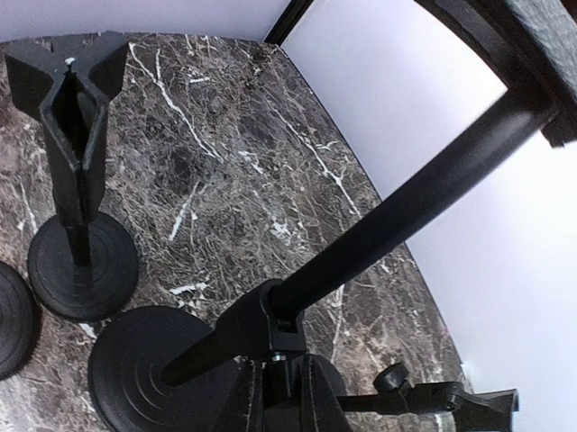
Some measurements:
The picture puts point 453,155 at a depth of 59 millimetres.
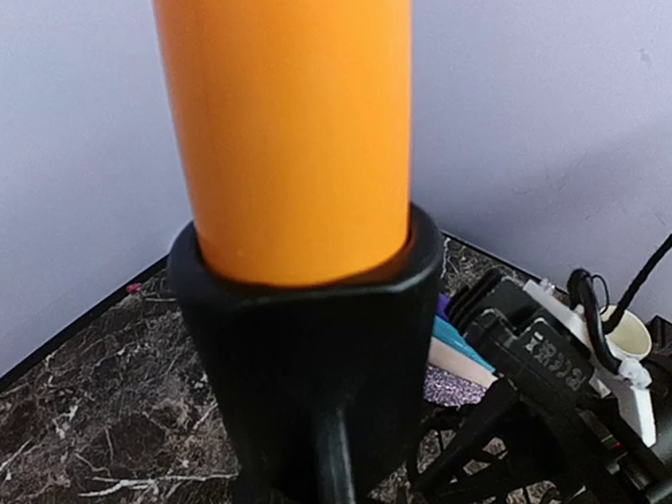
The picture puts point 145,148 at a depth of 539 millimetres.
